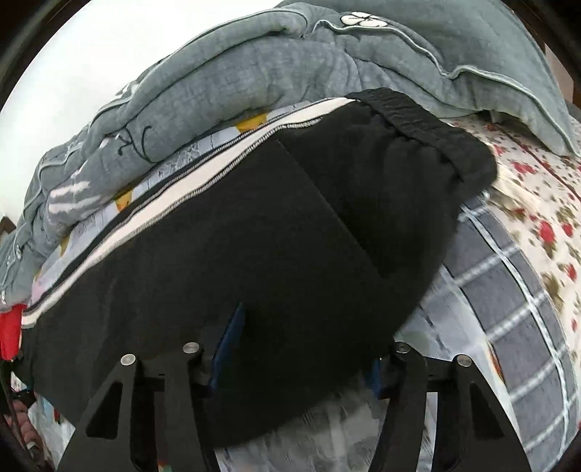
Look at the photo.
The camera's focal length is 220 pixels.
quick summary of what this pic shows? A black garment with a light stripe lies over patterned and plaid fabric, with a bunched grey-blue cloth behind it and dark gripper fingers at the bottom edge.
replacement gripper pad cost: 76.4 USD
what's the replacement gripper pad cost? The replacement gripper pad costs 76.4 USD.
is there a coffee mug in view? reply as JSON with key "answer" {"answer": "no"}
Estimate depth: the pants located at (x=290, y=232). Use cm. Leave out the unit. 12.9
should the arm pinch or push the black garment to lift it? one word Pinch
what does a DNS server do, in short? It translates domain names into IP addresses.
